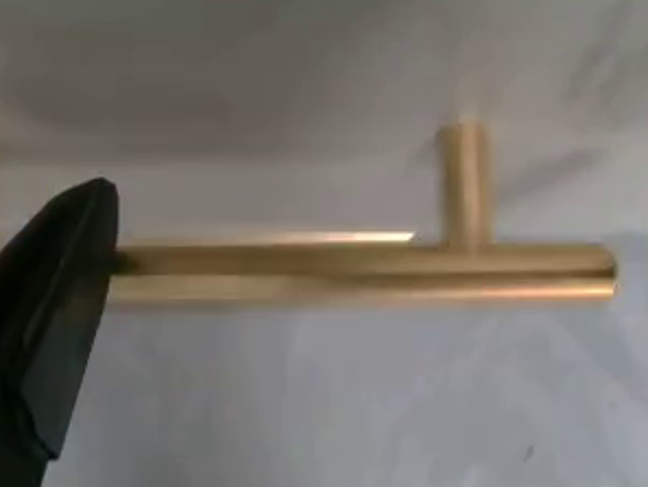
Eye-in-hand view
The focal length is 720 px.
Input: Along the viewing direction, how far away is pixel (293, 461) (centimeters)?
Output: Somewhere near 56.0 centimeters.
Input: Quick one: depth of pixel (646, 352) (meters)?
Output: I'd say 0.587 meters.
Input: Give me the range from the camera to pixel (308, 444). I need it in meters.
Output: Maybe 0.563 meters.
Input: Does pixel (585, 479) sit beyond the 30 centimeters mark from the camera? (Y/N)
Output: Y
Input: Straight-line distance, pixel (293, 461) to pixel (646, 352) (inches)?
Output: My estimate is 11.9 inches.
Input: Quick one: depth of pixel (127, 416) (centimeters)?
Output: That's 55.4 centimeters.
